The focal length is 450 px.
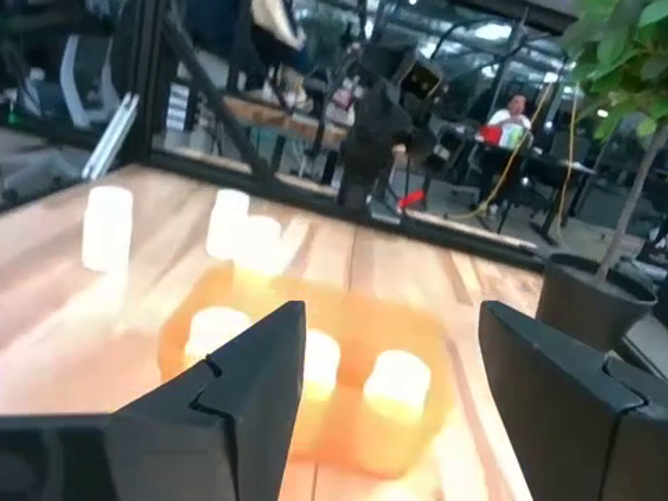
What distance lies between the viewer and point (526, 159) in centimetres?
416.0

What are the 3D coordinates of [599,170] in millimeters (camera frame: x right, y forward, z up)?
(2540, 4170, 767)

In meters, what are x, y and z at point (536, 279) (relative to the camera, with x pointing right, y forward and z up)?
(0.341, 0.741, -0.048)

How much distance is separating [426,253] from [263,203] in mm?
272

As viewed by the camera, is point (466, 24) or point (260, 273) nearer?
point (260, 273)

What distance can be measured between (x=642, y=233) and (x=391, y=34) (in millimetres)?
4521

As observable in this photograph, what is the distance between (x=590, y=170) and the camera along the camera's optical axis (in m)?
4.171

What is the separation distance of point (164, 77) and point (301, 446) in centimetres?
62.5

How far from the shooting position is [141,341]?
1.190ft

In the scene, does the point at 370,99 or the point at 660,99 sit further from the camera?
the point at 370,99

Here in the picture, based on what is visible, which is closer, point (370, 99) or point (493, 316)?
point (493, 316)

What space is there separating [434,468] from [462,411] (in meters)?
0.078

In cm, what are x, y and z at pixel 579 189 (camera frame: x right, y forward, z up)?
(238.4, 424.1, 58.8)

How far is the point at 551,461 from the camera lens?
0.237 feet

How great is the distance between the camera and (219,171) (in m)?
0.769

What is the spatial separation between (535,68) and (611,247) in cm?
411.2

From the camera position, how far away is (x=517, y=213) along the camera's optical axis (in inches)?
172.08

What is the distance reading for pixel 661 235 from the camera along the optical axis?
3.898 m

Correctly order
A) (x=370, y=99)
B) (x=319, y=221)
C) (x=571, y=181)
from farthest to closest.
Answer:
(x=571, y=181) → (x=319, y=221) → (x=370, y=99)

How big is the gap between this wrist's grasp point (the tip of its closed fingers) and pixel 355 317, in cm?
27.9

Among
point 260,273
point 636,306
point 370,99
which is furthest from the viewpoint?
point 370,99

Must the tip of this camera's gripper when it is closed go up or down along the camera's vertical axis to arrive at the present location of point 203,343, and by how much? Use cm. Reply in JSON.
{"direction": "down", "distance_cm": 3.5}

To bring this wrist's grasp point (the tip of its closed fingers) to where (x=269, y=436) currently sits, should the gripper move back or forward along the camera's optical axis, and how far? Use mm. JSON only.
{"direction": "back", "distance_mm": 29}

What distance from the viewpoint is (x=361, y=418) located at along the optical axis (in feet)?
0.891

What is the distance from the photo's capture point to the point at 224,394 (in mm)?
66

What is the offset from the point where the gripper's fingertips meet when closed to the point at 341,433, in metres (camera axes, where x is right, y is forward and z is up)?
(-0.012, 0.171, -0.095)

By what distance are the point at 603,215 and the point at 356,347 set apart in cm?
475.8
